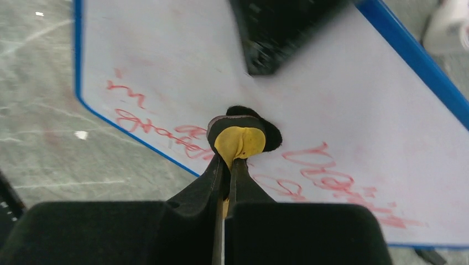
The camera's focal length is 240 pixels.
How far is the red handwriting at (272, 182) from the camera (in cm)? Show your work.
Actual size ≈ 4.0 cm
Opposite edges: (253, 175), (300, 193)
Size in the image = sqrt((300 - 253)^2 + (193 - 175)^2) = 50 px
Distance = focal length * actual size / size in the image = 240 * 4.0 / 50 = 19.2 cm
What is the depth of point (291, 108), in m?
0.126
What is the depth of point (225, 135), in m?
0.125
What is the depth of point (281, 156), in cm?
16.2
